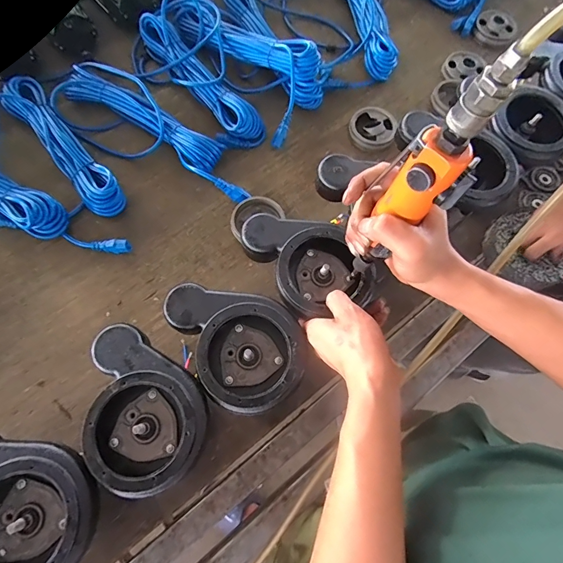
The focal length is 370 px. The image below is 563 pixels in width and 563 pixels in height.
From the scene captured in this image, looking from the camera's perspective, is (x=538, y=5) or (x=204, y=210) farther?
(x=538, y=5)

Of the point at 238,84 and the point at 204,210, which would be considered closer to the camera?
the point at 204,210

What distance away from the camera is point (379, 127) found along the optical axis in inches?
28.13

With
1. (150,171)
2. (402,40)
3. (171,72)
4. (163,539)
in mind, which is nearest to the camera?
(163,539)

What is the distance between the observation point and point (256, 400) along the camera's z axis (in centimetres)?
37.5

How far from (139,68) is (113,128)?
0.539 feet

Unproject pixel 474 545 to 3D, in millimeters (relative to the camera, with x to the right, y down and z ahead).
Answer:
(136, 187, 264)

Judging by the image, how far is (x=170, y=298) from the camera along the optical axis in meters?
0.414

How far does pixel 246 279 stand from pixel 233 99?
0.345 metres

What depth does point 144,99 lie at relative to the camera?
2.244 feet

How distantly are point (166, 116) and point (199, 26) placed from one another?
25.6 centimetres

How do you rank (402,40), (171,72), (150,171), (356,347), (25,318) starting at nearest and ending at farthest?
(356,347) < (25,318) < (150,171) < (171,72) < (402,40)

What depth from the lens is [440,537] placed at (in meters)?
0.282

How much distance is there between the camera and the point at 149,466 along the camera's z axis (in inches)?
14.75

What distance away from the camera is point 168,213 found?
0.663 m

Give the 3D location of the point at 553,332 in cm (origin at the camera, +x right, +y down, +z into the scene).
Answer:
(23.1, 4.3, 31.7)

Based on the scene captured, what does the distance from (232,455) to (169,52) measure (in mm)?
758

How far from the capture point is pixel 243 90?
28.94 inches

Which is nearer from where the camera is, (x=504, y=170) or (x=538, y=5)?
(x=504, y=170)

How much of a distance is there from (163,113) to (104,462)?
22.85 inches

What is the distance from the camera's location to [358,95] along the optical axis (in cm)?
78.0

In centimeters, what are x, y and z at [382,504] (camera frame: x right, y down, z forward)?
(7.4, 16.4, 27.3)

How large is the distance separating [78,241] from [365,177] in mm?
526
